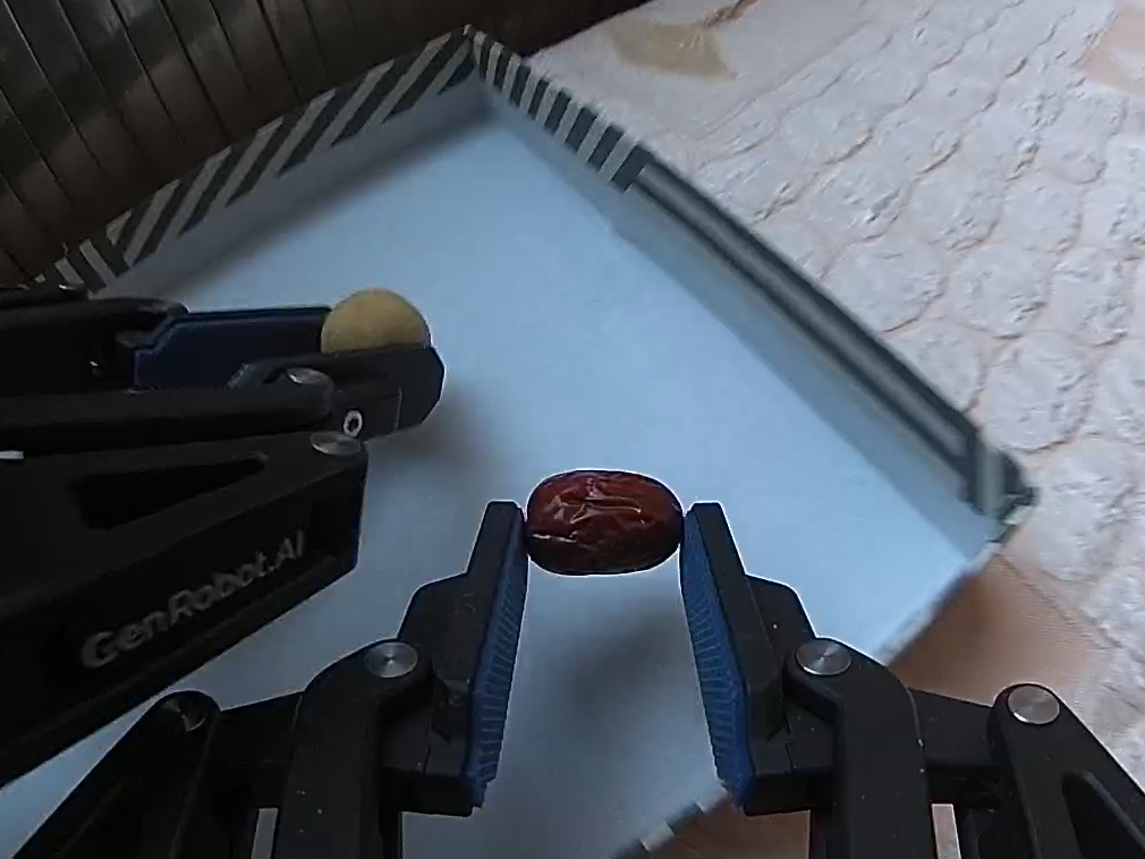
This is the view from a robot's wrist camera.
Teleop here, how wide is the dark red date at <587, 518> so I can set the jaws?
approx. 1.8 centimeters
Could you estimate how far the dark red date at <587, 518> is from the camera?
approx. 11.4 centimeters
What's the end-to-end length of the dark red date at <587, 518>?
approx. 2.6 centimeters
